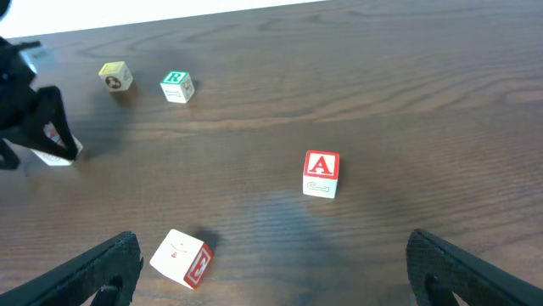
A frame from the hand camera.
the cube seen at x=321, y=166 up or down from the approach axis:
down
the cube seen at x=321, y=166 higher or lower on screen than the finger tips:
higher
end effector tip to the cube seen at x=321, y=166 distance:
0.16 metres
